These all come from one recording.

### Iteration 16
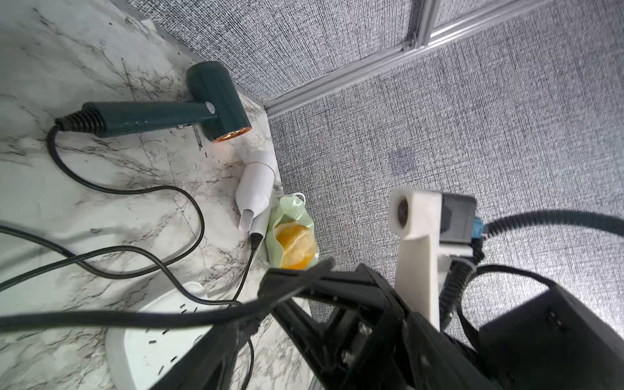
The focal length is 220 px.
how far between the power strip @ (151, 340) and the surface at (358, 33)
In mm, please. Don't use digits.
Six hundred fifty-one millimetres.

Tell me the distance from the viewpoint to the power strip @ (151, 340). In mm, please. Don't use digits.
Two hundred thirteen millimetres.

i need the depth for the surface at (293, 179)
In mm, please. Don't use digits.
Seven hundred ten millimetres.

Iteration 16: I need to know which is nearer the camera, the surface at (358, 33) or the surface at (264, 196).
The surface at (264, 196).

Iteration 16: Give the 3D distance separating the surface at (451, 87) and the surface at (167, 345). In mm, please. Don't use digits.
Seven hundred forty-seven millimetres.


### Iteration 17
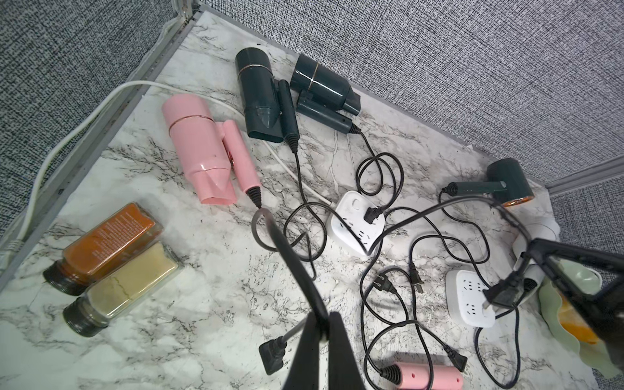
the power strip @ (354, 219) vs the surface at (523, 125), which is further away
The surface at (523, 125).

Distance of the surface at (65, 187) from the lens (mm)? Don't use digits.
Two hundred eighty-nine millimetres.

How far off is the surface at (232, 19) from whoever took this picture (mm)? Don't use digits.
Four hundred ninety-two millimetres.

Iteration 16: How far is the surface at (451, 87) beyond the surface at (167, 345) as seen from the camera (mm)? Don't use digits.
Three hundred fifty-two millimetres.


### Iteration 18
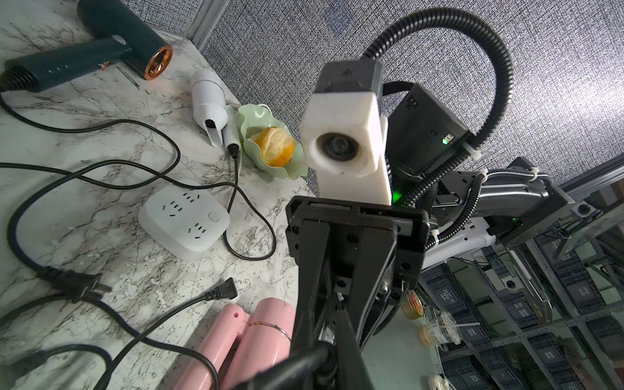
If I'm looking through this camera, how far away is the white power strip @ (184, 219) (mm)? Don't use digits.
Two hundred ninety-five millimetres.

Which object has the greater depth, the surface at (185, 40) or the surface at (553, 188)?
The surface at (185, 40).

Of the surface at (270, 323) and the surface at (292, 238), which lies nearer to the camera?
The surface at (292, 238).


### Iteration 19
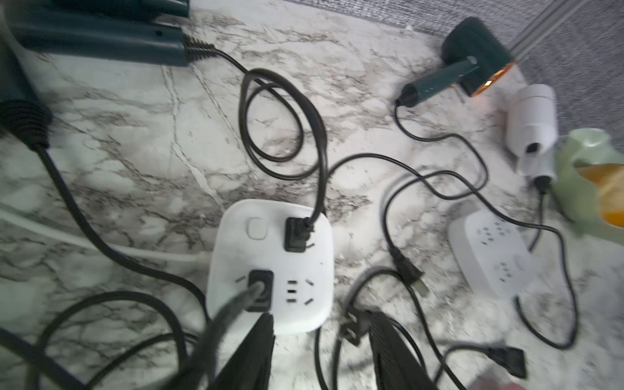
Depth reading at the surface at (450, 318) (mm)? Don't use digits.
Two hundred forty-two millimetres.

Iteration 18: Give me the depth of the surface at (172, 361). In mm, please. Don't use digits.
Two hundred thirty-five millimetres.

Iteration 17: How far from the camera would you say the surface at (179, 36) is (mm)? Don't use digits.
Four hundred twenty millimetres.

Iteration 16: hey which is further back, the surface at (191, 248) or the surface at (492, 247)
The surface at (492, 247).

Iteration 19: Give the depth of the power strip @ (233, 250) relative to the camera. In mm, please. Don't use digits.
One hundred thirty-eight millimetres.

